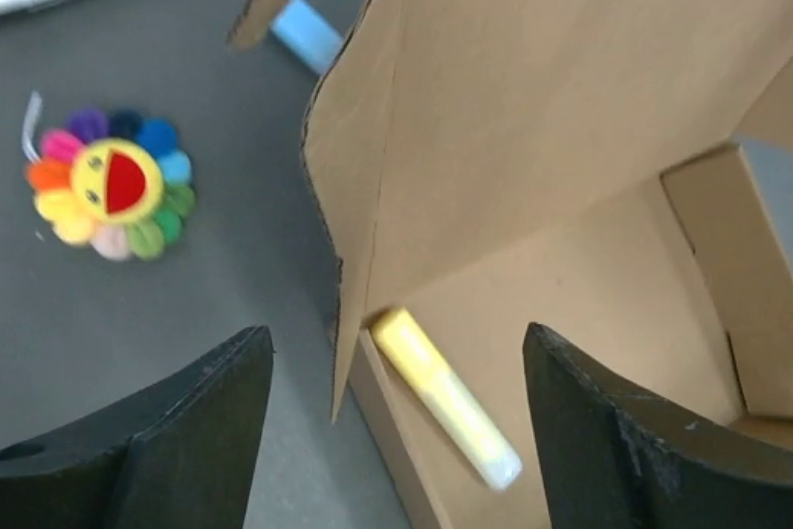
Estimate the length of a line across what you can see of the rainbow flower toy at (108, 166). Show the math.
Physical size ~ 6.6 cm
Edges: (94, 249), (118, 112)
Size in pixels = sqrt((118 - 94)**2 + (249 - 112)**2) = 139 px
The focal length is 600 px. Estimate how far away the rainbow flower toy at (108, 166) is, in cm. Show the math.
Depth = focal length * physical size / size in pixels = 600 * 6.6 / 139 = 28.5 cm
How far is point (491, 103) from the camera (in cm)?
18.4
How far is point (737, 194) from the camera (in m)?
0.363
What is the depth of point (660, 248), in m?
0.401
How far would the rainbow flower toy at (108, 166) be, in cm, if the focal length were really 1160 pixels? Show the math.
Depth = focal length * physical size / size in pixels = 1160 * 6.6 / 139 = 55.1 cm
